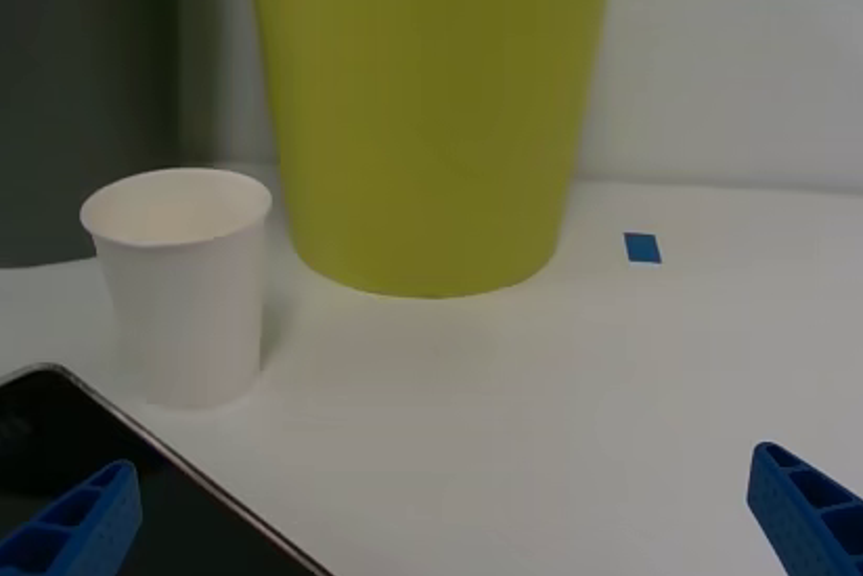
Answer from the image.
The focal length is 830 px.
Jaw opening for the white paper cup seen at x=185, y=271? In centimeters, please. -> roughly 6 cm
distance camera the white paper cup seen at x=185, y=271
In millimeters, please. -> About 300 mm from the camera.
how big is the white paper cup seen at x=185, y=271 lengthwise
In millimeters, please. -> 99 mm.
